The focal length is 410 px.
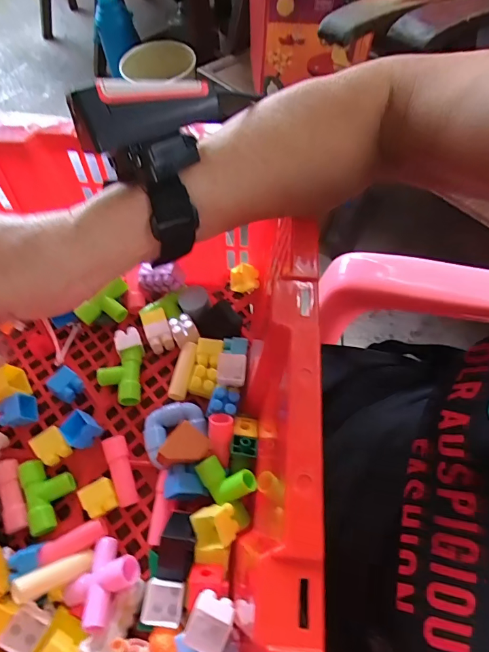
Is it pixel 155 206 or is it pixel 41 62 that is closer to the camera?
pixel 155 206

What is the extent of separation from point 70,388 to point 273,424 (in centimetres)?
18.4

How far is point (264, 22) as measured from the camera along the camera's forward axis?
2.553ft

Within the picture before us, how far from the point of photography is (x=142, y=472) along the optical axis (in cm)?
34.9

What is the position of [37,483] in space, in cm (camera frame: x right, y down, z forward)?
(-17.1, 13.0, 33.6)

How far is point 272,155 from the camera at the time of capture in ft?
0.77

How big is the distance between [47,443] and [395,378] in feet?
1.12

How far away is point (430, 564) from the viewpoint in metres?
0.20

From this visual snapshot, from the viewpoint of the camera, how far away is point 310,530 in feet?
0.62

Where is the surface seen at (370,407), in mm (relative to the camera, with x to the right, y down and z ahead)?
(125, 81, 404)

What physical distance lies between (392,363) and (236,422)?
0.729ft

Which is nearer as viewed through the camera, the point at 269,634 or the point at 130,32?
the point at 269,634

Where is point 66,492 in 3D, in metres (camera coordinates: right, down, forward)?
(-0.148, 0.137, 0.337)

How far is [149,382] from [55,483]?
0.370ft

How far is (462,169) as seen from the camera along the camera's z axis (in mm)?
237

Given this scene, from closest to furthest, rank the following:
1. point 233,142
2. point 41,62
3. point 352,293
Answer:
point 233,142 → point 352,293 → point 41,62

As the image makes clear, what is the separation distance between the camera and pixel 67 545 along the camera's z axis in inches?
12.11

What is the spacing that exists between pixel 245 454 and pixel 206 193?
0.19m

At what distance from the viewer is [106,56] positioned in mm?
1287

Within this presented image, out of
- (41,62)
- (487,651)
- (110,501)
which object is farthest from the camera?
(41,62)

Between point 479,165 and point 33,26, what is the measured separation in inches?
76.98

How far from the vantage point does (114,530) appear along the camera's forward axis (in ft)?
1.07

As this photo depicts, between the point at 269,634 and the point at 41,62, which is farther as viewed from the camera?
the point at 41,62
